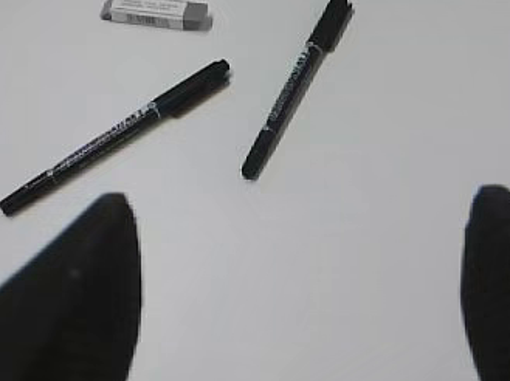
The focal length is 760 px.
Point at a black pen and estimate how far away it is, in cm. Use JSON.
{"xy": [202, 84], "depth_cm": 41.7}
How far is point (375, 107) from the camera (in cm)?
41.7
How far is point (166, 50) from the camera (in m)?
0.443
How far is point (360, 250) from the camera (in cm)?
36.6
